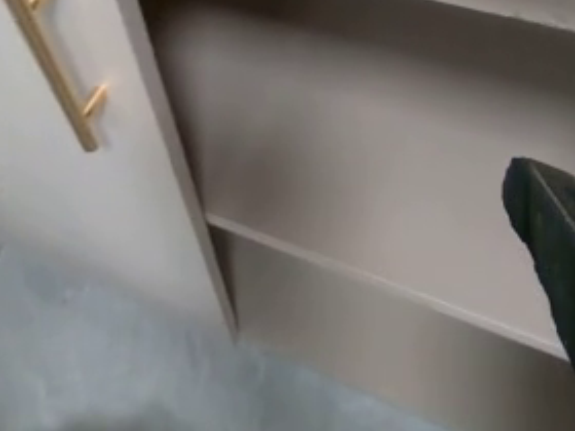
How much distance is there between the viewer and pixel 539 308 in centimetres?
53.4

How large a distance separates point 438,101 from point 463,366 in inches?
12.04

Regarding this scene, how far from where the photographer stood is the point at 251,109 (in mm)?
637

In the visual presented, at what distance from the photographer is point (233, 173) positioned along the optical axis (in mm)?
609

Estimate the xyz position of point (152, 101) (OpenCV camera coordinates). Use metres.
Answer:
(-0.087, -0.073, 0.422)

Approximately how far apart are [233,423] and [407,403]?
24.2cm

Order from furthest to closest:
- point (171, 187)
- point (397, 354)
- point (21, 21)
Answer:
1. point (397, 354)
2. point (171, 187)
3. point (21, 21)

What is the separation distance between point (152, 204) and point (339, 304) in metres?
0.317

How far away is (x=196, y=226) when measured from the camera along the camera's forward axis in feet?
1.900

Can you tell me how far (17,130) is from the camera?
1.816 feet

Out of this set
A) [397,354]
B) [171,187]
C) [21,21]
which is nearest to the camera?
[21,21]

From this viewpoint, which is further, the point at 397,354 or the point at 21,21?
the point at 397,354

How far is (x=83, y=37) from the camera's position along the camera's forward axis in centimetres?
38.6

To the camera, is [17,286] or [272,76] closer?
[272,76]

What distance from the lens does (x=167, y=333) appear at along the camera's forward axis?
0.930 metres

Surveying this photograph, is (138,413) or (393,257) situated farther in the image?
(138,413)

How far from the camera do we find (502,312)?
534 millimetres

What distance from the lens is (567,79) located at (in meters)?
0.632

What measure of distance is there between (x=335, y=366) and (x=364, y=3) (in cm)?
39.8

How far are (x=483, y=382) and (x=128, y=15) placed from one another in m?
0.576

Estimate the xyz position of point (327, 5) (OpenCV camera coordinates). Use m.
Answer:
(0.039, -0.214, 0.683)

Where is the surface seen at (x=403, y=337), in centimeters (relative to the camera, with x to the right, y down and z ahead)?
(12.7, 13.7, 78.4)

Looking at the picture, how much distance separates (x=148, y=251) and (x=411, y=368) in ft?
1.053
